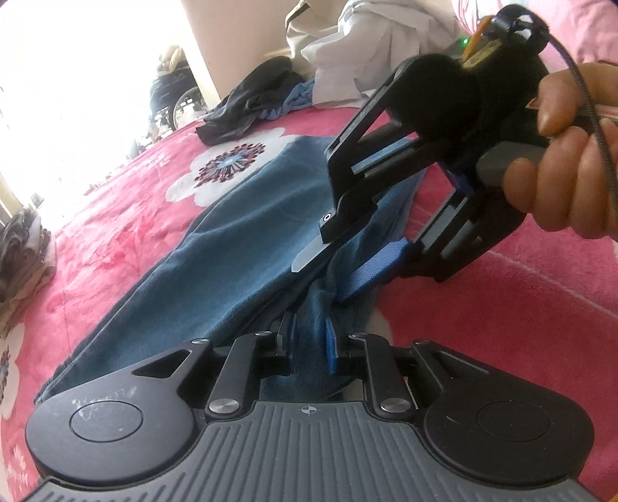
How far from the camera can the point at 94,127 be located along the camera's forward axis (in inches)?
67.72

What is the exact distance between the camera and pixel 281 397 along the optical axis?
142 mm

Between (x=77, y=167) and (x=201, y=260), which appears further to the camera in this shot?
(x=77, y=167)

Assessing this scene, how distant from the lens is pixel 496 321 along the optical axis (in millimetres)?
156

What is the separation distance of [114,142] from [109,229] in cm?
210.2

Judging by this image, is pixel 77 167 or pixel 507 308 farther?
pixel 77 167

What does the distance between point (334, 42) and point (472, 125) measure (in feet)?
1.669

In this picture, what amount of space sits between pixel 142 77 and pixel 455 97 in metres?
2.474

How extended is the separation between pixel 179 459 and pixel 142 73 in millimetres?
2527

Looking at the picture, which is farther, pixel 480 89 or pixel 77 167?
pixel 77 167

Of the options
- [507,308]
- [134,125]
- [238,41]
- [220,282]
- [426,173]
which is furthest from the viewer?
[134,125]

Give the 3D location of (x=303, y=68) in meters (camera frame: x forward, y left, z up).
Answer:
(0.585, 0.017, 0.441)

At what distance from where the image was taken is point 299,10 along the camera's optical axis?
528 mm

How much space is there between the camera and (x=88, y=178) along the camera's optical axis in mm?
1774

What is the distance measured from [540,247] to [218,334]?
24.6cm

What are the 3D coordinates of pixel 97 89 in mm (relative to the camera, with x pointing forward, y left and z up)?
(1551, 1693, 1323)

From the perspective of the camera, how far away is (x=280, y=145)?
43.6cm

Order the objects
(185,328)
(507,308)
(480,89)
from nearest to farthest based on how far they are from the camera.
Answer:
(480,89) → (507,308) → (185,328)

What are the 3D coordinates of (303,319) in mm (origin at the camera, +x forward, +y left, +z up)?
(171, 4, -38)

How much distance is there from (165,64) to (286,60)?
1.647 metres

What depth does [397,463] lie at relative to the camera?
0.146 ft

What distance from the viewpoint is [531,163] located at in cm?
9.4

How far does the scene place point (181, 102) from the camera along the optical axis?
70.91 inches
